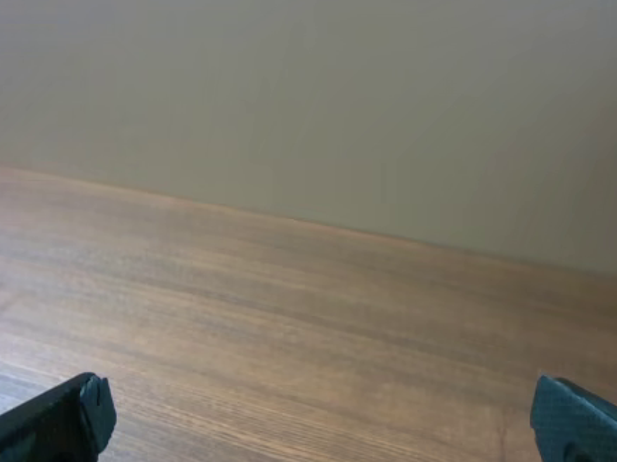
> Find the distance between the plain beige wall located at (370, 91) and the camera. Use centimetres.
55.2
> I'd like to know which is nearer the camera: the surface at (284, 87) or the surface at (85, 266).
surface at (85, 266)
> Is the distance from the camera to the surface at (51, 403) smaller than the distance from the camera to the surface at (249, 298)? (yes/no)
yes
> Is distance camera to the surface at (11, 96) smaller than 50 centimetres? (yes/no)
no
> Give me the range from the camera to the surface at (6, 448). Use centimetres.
6.7
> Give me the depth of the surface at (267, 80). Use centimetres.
58.1
